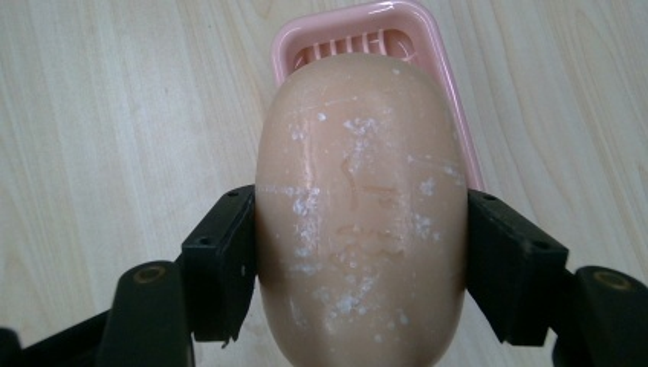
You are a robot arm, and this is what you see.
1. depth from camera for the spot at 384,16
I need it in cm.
16.4 cm.
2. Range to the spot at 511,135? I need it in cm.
19.3 cm.
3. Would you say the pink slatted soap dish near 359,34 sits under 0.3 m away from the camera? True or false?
True.
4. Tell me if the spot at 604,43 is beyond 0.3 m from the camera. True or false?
False.
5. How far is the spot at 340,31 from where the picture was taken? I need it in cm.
16.3 cm.
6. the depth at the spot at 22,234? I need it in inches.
7.1 in.
